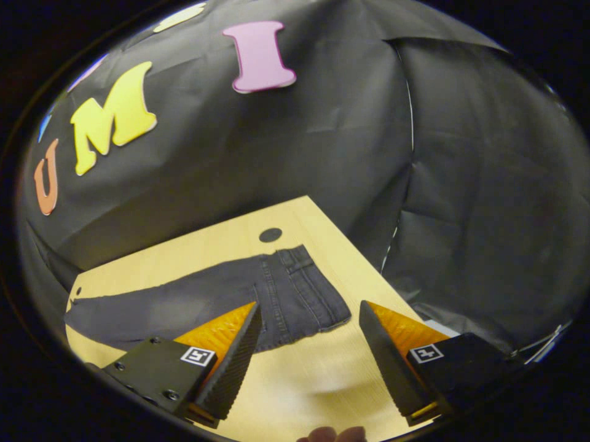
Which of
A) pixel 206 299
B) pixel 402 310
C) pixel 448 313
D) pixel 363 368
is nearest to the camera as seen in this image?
pixel 363 368

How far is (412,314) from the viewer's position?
0.195 metres

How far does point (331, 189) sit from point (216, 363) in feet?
1.971

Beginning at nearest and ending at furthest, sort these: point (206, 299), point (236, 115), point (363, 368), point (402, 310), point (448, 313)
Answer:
point (363, 368)
point (402, 310)
point (206, 299)
point (236, 115)
point (448, 313)

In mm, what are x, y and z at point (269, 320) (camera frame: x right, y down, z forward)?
(-36, 148, 228)

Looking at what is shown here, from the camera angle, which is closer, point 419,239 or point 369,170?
point 369,170

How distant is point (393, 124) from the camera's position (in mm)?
504

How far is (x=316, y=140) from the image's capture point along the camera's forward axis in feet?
1.736

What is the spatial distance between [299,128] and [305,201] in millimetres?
241

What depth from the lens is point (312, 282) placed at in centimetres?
27.7

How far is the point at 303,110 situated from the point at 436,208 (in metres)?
0.579

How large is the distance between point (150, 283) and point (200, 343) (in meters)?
0.418

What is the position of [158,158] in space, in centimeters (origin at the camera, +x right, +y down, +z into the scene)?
(-35.6, -18.7, 39.9)

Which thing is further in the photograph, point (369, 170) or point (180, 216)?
point (369, 170)

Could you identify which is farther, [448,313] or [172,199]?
[448,313]

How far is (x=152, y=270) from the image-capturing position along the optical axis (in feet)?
1.331

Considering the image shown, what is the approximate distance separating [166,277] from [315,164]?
20.96 inches

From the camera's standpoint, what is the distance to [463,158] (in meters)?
0.408

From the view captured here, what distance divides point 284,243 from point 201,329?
0.313m

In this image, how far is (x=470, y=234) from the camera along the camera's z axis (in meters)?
0.485

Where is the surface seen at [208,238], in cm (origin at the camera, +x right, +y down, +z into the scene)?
(-23.0, 5.1, 49.0)

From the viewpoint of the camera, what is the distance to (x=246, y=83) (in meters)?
0.372

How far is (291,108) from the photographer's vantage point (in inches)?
17.94
